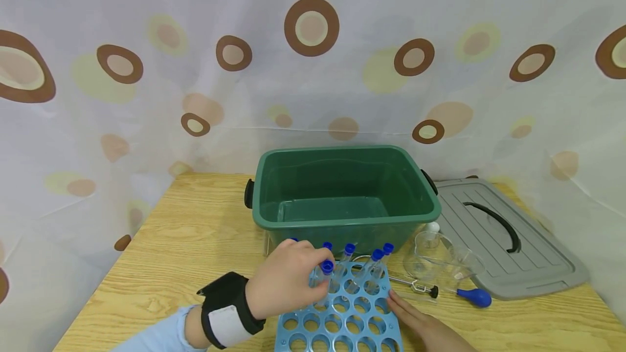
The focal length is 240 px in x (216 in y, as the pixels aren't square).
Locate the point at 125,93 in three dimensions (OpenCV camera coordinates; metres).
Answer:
(-0.360, -0.183, 0.479)

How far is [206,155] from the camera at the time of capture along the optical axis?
2.282ft

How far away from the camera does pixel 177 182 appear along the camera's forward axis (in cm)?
72.2

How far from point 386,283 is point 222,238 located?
37.6 cm

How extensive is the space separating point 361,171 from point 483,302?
0.37 m

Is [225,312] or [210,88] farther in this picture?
[210,88]

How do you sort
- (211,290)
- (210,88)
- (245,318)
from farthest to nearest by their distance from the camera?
(210,88) > (211,290) > (245,318)

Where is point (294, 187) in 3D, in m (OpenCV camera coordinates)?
(-0.033, 0.031, 0.639)

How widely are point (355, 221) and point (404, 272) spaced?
210 millimetres

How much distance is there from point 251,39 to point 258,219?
0.38 metres

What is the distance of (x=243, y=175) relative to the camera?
751 mm

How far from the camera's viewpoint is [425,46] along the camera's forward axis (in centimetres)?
45.5

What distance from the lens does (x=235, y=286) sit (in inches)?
10.67

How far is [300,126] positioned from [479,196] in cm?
52.6

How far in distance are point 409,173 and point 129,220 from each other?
68.0 centimetres

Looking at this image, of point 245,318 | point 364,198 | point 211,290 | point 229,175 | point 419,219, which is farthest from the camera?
point 229,175

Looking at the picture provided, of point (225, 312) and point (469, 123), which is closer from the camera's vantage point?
point (225, 312)

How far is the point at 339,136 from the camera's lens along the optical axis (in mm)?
622

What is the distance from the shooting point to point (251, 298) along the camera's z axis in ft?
0.86

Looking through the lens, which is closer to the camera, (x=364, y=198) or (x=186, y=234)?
(x=186, y=234)

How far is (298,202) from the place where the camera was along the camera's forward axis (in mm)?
660

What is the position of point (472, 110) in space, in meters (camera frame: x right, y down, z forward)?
(0.372, -0.165, 0.546)

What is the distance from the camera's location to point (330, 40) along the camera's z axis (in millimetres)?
460
